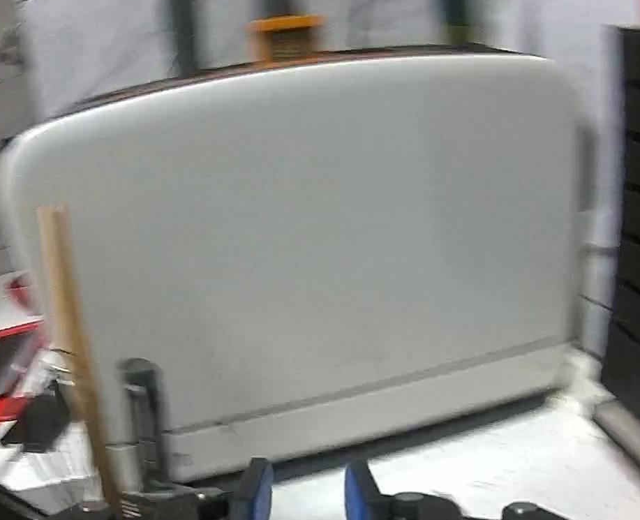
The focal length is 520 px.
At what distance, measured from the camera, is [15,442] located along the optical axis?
0.430 meters

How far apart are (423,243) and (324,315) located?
0.252 feet

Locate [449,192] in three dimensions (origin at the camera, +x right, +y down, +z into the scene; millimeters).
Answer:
(80, -43, 318)

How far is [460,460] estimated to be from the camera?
357 millimetres

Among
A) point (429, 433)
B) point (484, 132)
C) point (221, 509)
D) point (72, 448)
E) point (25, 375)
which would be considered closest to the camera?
point (221, 509)

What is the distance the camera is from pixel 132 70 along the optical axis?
15.12 inches

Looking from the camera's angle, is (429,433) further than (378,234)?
Yes

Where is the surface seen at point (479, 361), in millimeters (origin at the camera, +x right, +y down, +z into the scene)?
(119, 72, 370)

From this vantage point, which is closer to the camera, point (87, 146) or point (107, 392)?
point (87, 146)

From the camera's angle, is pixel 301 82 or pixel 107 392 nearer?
pixel 301 82

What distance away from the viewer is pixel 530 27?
38.2cm

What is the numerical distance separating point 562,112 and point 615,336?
0.150 m

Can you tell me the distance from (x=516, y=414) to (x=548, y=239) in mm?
149

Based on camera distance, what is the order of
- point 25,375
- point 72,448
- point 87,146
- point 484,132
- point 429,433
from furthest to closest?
point 25,375, point 72,448, point 429,433, point 484,132, point 87,146

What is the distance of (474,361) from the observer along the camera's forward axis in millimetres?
368

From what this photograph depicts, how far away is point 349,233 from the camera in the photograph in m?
0.313

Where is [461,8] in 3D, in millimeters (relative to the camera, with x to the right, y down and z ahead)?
(99, -183, 334)

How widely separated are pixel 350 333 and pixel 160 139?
170 millimetres

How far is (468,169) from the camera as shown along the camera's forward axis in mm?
315

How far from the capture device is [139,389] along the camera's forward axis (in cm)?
20.1

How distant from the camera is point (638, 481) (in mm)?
301

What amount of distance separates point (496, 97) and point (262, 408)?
0.833ft

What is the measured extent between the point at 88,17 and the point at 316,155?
0.240 metres
